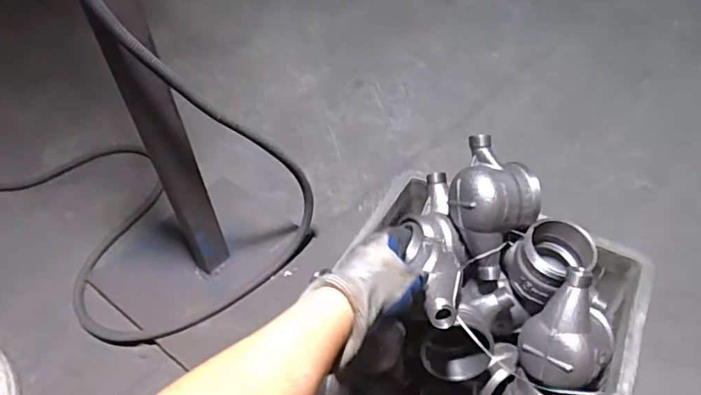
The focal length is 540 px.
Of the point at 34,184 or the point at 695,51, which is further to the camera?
the point at 695,51

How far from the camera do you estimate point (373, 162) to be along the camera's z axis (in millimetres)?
1084

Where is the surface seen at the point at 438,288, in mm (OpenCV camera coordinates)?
(84, 87, 513)

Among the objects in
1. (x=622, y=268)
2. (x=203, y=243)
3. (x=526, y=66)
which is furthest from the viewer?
(x=526, y=66)

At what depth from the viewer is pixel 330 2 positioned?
1462 millimetres

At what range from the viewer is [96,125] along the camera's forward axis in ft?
3.744

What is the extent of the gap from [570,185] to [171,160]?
2.354ft

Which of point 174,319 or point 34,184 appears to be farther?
point 34,184

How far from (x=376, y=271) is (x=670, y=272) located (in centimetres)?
67.0

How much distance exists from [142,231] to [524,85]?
0.850m

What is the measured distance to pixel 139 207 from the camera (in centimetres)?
102.9

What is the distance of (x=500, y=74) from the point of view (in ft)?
4.014

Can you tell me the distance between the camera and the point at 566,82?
1.199 m

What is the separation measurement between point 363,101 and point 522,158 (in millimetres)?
363

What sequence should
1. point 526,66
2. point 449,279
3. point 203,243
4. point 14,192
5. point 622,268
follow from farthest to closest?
point 526,66 → point 14,192 → point 203,243 → point 622,268 → point 449,279

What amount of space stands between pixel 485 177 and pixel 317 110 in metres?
0.661

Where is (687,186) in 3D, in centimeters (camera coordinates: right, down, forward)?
(61.7, -2.0, 97.3)

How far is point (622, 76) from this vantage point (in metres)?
1.199

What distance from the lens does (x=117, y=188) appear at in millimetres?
1053

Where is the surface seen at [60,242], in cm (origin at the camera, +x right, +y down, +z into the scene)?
(-52.4, 8.1, 99.1)

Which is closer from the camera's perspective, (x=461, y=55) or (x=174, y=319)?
(x=174, y=319)

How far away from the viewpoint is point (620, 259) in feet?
2.065

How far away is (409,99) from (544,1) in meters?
0.532
